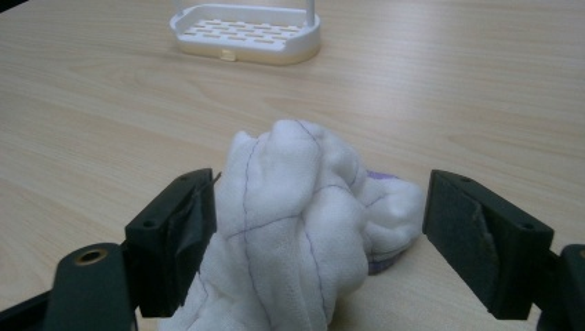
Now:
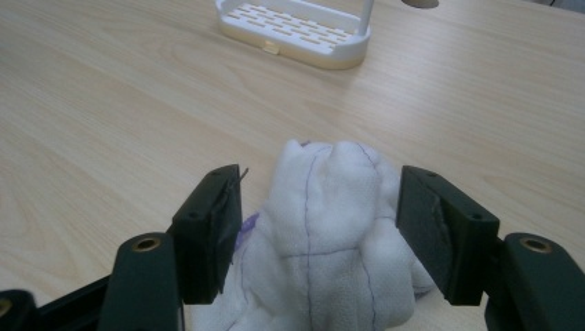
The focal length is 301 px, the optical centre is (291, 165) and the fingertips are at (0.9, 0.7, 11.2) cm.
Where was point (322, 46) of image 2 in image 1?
[275, 44]
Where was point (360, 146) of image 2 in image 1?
[299, 122]
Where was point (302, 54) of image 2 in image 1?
[258, 55]
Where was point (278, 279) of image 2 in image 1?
[226, 263]
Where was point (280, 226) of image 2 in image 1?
[222, 211]
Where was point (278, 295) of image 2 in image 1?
[230, 280]
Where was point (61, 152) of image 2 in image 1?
[31, 188]
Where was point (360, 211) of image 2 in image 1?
[297, 181]
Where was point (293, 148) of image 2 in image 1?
[240, 138]
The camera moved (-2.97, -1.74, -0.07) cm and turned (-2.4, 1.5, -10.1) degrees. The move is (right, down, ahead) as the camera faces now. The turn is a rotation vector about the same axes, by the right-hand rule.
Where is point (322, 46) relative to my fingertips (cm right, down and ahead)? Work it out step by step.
Same point in image 1: (275, 44)
Lens distortion: small
With the camera's turn undone = (275, 44) rotated by (2.4, -1.5, 10.1) degrees = (290, 27)
Parallax in x = 290 - 322 = -32 px
Pixels from centre = 290 - 291 = -1 px
Depth = (focal length * move right - pixels from centre * move ahead) / parallax = (301 * (-2.97) - (-1) * (-0.07)) / (-32) = (-893.97 - 0.07) / (-32) = -894.04 / (-32) = 27.9 cm
Right of the camera = (x - centre x) * depth / focal length = (322 - 291) * 27.9 / 301 = 2.9 cm
Down from the camera = (y - centre y) * depth / focal length = (46 - 165) * 27.9 / 301 = -11.0 cm
From the fingertips = (right, down, depth) - fingertips = (2.9, -11.0, 27.9) - (0.9, 0.7, 11.2) = (2.0, -11.7, 16.7) cm
Between the fingers? no
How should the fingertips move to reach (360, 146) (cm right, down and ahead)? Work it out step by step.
Same point in image 1: (299, 122)
Lens distortion: small
With the camera's turn undone = (299, 122) rotated by (2.4, -1.5, 10.1) degrees = (300, 111)
Parallax in x = 300 - 360 = -60 px
Pixels from centre = 300 - 291 = 9 px
Depth = (focal length * move right - pixels from centre * move ahead) / parallax = (301 * (-2.97) - 9 * (-0.07)) / (-60) = (-893.97 - (-0.63)) / (-60) = -893.34 / (-60) = 14.9 cm
Right of the camera = (x - centre x) * depth / focal length = (360 - 291) * 14.9 / 301 = 3.4 cm
Down from the camera = (y - centre y) * depth / focal length = (146 - 165) * 14.9 / 301 = -0.9 cm
From the fingertips = (right, down, depth) - fingertips = (3.4, -0.9, 14.9) - (0.9, 0.7, 11.2) = (2.5, -1.6, 3.7) cm
Between the fingers? no
